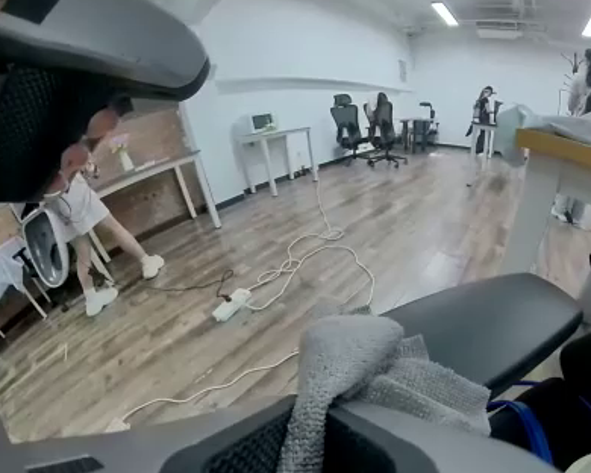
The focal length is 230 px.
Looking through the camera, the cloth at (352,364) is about 9.2 centimetres away.
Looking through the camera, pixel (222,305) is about 115.0 centimetres away.
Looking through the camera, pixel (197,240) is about 208.4 centimetres away.
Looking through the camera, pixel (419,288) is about 104.3 centimetres away.
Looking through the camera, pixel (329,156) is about 402.3 centimetres away.
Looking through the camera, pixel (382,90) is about 433.8 centimetres away.
